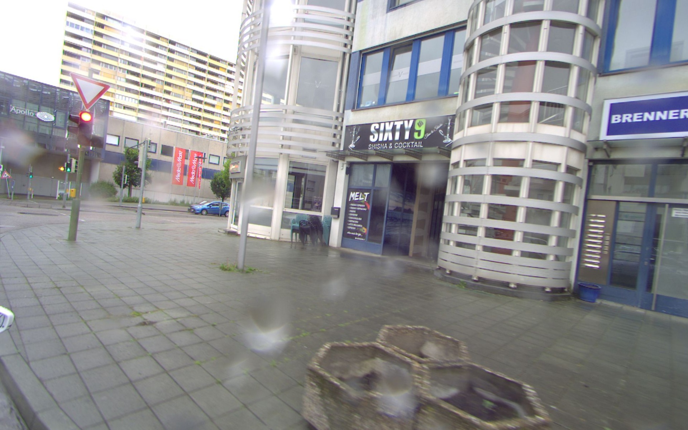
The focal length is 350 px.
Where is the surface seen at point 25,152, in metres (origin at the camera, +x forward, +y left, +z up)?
(44.65, 40.34, 8.75)

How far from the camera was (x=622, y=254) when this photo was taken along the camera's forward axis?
7723 mm

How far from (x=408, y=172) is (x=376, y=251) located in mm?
2985

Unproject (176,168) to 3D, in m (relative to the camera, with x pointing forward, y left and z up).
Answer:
(49.77, 23.73, 7.55)

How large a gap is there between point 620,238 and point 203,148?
59253mm

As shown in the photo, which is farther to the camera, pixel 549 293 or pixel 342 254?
pixel 342 254

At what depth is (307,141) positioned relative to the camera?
1401cm

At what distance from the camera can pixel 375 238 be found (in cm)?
1216

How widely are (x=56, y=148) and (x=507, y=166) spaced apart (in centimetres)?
4970

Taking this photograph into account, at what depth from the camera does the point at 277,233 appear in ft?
45.9

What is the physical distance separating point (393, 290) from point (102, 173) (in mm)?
56209

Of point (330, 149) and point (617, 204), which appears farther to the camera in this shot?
point (330, 149)

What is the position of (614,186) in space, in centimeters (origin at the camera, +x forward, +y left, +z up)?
(904, -688, 94)

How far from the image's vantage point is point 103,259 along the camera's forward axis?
265 inches

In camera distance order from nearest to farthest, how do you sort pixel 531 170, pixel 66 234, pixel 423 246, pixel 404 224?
pixel 531 170 → pixel 66 234 → pixel 404 224 → pixel 423 246

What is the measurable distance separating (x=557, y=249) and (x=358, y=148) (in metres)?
7.25

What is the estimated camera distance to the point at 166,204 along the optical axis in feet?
151

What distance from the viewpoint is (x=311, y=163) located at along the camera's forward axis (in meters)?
14.0

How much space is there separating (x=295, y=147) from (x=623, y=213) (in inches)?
415

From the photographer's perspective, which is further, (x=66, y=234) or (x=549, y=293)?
(x=66, y=234)

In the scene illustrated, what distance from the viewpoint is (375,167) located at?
12.4 metres

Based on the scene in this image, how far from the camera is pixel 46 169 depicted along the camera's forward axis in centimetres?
4604

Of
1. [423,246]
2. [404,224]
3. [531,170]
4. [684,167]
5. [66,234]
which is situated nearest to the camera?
[531,170]
